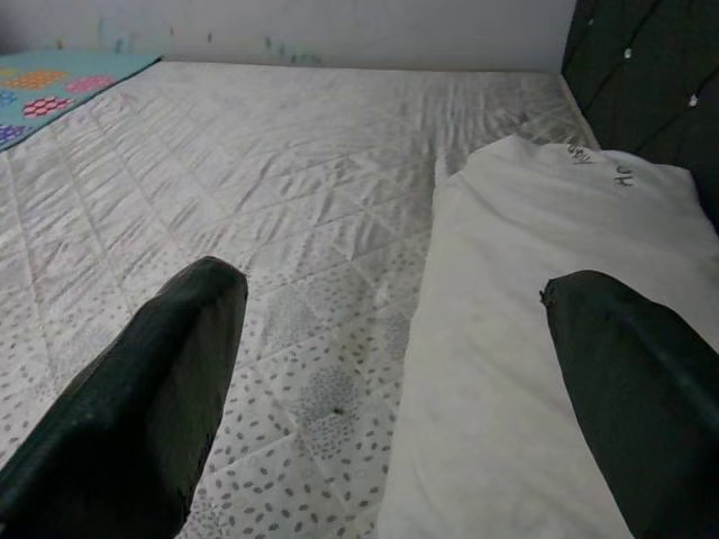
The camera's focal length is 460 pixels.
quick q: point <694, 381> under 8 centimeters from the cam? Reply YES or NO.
YES
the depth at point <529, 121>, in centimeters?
102.5 centimeters
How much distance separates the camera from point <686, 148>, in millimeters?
630 millimeters
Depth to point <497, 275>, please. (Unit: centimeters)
41.8 centimeters
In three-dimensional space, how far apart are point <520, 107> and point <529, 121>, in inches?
3.2 inches
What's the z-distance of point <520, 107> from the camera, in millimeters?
1085 millimeters
